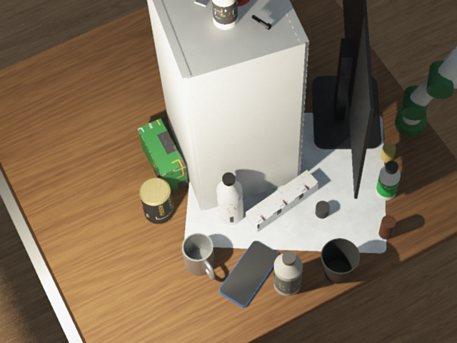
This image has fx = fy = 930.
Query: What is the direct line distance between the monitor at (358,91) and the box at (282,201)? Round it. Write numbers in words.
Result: thirty-six centimetres
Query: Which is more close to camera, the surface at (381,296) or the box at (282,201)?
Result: the box at (282,201)
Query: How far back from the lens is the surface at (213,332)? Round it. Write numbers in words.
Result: two hundred thirteen centimetres
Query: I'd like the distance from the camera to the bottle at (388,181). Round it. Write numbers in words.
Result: two hundred twenty centimetres
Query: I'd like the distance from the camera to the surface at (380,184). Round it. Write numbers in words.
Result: two hundred twenty-three centimetres
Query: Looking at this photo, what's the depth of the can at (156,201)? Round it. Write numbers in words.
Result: two hundred seventeen centimetres
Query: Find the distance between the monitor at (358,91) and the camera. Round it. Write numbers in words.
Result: two hundred three centimetres
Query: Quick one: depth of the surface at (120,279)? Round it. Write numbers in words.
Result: two hundred twenty centimetres
